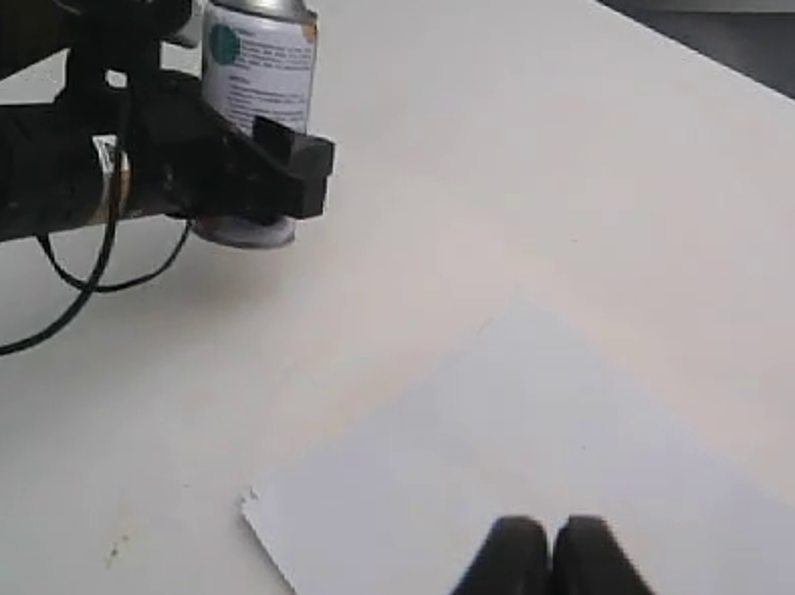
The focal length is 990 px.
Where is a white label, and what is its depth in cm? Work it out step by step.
Pixel: (261, 61)
Edges: (249, 132), (263, 18)
Apparent size = sqrt((263 - 249)**2 + (132 - 18)**2) = 115 px
Actual size ~ 6.2 cm
Depth = focal length * actual size / apparent size = 990 * 6.2 / 115 = 53.4 cm
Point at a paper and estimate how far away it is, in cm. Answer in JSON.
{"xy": [525, 424], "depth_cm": 59.0}
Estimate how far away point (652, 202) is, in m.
0.702
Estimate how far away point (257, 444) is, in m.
0.612
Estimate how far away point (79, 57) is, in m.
0.518
